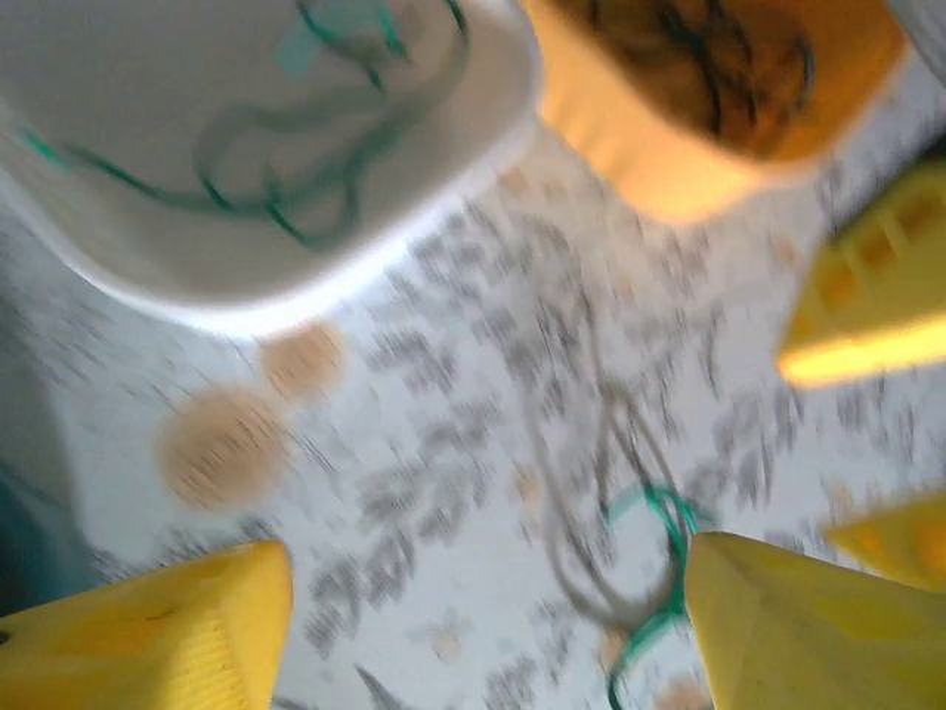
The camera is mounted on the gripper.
how to center the jaws on the orange tray at [651, 170]? left or right, up or down, how much
a) 67 mm left, 38 mm down
b) 67 mm right, 38 mm down
c) 67 mm right, 38 mm up
d) 67 mm left, 38 mm up
c
Let me know the depth of the white tray at [445, 193].
a) 593 mm
b) 172 mm
c) 319 mm
b
What's the left-right and up-down distance between where the gripper is pointing and the white tray at [445, 193]?
a) 12 mm left, 41 mm up
b) 12 mm left, 41 mm down
a
In the direction the gripper is pointing, how far off is the orange tray at [651, 170]?
a) 110 mm
b) 171 mm
b
